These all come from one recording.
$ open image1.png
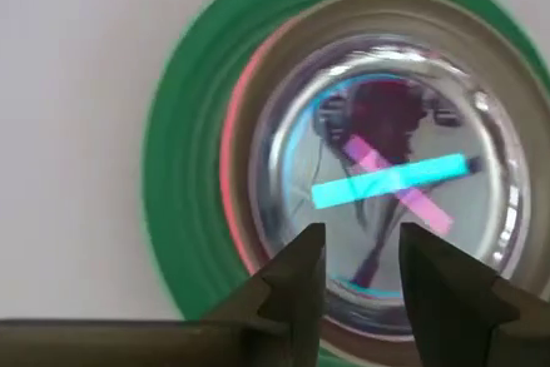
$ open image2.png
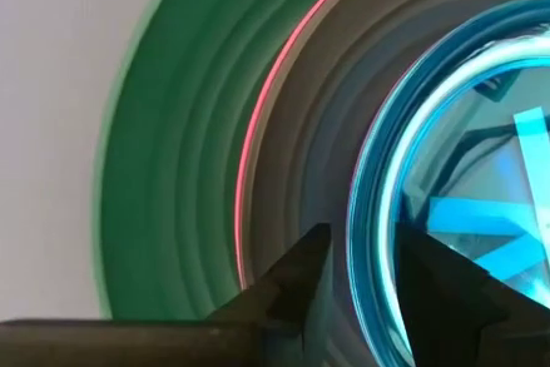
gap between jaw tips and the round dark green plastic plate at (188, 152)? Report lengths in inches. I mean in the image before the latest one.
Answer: 4.2 inches
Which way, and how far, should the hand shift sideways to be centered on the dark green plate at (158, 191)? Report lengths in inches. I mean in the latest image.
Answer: Left 2.3 inches
